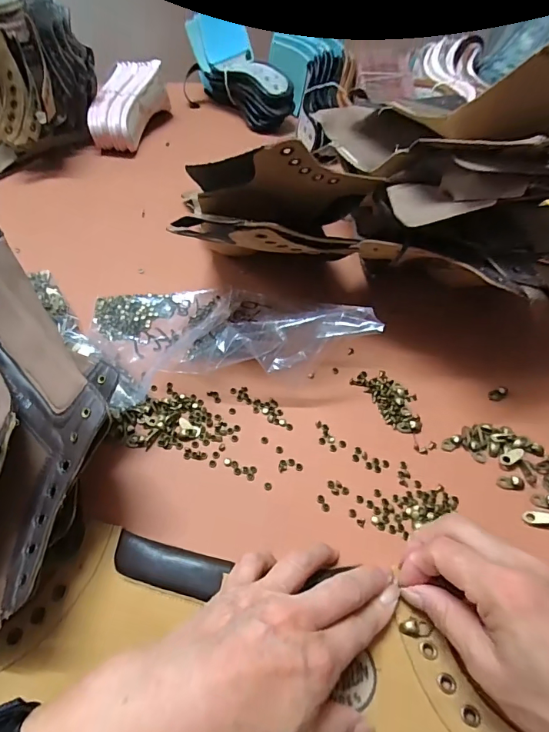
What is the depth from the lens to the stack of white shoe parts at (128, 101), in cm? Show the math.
Edge pixels: (160, 60), (99, 149)
Actual size across the view ~ 16.8 cm
Size in pixels = sqrt((160 - 99)**2 + (149 - 60)**2) = 108 px
Focal length ~ 430 px
Depth = focal length * actual size / size in pixels = 430 * 16.8 / 108 = 66.9 cm
